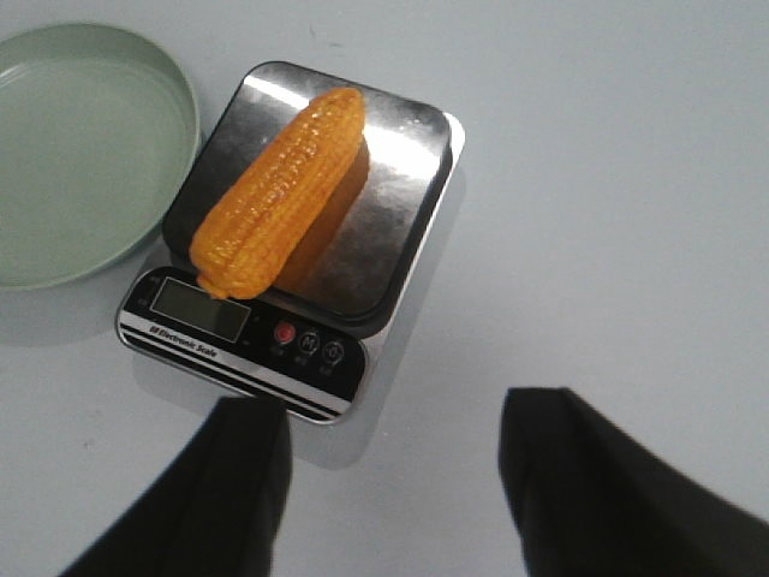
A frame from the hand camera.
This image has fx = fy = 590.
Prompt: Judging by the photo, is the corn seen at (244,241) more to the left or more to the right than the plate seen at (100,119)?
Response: Right.

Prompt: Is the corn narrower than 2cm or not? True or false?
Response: False.

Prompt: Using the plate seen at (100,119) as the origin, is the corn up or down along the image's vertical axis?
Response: Down.

